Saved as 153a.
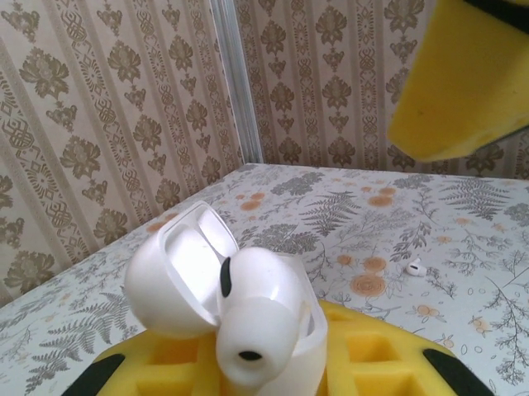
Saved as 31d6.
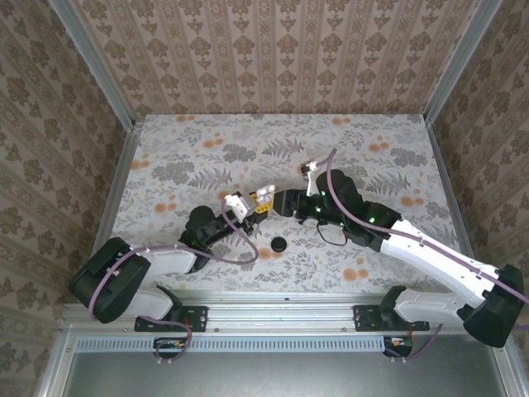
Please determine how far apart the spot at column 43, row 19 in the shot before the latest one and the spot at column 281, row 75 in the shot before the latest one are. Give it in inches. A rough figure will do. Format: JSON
{"value_in": 18}
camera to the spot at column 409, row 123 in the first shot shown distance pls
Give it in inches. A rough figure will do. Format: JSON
{"value_in": 4}
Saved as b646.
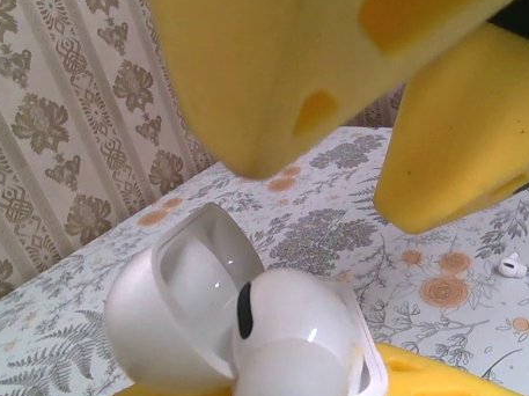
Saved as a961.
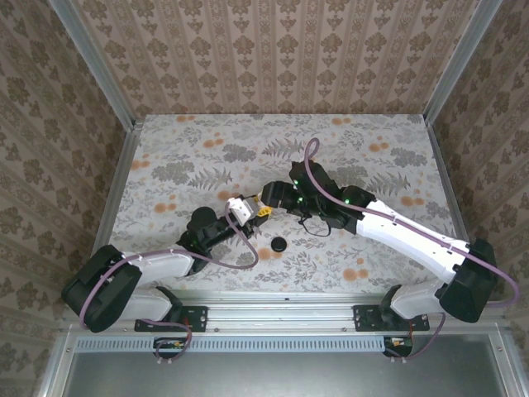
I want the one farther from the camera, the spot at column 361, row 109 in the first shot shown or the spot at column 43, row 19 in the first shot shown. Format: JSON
{"value": "spot at column 361, row 109 in the first shot shown"}
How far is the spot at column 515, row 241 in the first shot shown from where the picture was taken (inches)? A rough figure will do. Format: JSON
{"value_in": 16}
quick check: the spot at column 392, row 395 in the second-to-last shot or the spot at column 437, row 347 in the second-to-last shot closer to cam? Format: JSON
{"value": "spot at column 392, row 395 in the second-to-last shot"}
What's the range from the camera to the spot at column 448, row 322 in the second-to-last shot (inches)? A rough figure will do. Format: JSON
{"value_in": 13}
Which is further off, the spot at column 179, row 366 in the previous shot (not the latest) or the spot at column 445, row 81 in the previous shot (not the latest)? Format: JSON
{"value": "spot at column 445, row 81 in the previous shot (not the latest)"}
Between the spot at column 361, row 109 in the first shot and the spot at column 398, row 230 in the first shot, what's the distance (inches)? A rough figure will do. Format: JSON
{"value_in": 13}
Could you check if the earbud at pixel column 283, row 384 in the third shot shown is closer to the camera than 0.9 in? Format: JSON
{"value": false}
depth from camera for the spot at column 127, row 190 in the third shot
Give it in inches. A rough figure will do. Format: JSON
{"value_in": 26}
